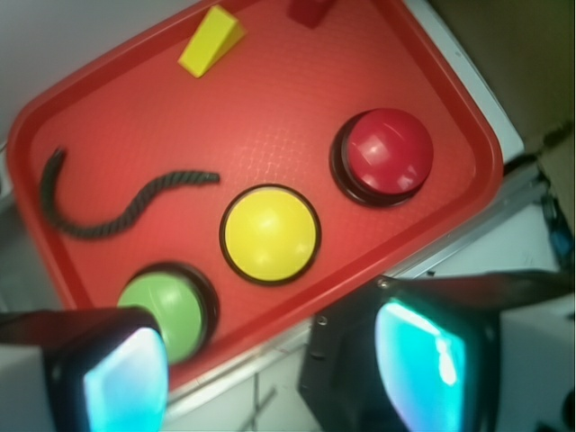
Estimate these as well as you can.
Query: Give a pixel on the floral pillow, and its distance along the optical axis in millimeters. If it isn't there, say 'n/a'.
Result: n/a
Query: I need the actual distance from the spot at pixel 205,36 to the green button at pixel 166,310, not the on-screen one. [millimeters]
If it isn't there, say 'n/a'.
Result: 240
